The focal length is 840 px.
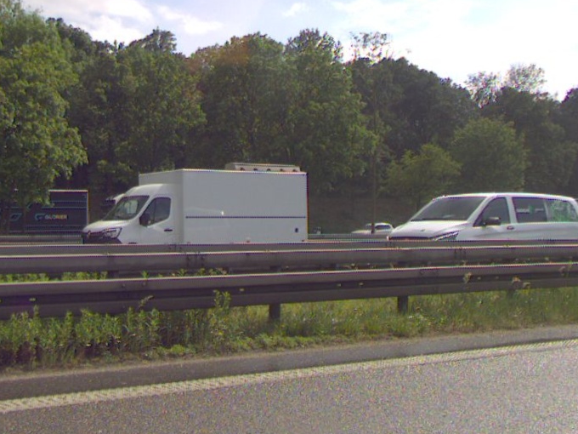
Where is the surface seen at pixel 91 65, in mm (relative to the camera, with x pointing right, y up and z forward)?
(-16376, 12082, 67792)

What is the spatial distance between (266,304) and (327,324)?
681 mm

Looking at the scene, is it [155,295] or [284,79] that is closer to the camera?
[155,295]

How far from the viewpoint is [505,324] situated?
10.5m

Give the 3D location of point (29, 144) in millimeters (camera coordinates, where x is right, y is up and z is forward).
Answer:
(-11213, 3042, 34948)

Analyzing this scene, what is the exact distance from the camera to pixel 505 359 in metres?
8.24

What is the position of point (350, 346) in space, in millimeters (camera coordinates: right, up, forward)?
(599, -1292, 9103)

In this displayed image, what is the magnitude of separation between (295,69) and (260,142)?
4551 millimetres

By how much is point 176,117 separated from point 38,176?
9.85m

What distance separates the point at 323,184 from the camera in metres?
26.9

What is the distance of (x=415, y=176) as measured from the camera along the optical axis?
52497 millimetres

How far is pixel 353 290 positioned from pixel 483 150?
5250cm

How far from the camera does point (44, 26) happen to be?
6557cm

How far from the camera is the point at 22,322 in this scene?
6867 mm

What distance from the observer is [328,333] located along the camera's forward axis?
8966 mm

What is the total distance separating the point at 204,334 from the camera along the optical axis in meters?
8.02

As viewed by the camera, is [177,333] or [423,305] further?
[423,305]

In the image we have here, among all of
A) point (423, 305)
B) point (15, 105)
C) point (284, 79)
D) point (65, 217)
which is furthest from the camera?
point (65, 217)

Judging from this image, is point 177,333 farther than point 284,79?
No

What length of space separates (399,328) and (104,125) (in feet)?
189

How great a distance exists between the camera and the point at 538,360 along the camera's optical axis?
8.24m

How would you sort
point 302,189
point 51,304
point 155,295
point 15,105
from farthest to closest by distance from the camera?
point 15,105, point 302,189, point 155,295, point 51,304

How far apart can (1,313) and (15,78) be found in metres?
31.1
